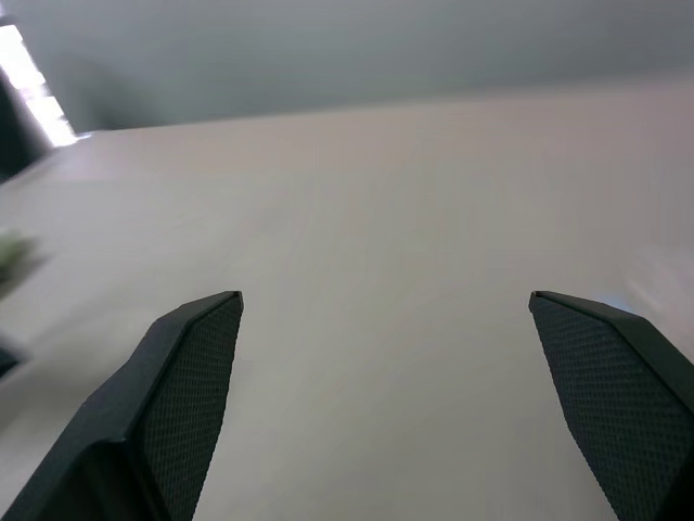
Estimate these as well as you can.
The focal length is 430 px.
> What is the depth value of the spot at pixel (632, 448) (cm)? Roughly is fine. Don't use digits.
Seven centimetres
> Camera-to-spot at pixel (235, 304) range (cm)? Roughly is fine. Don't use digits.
Ten centimetres
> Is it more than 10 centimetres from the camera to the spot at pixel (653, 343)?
No
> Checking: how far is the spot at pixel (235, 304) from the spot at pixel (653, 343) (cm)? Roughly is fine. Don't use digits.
Eight centimetres
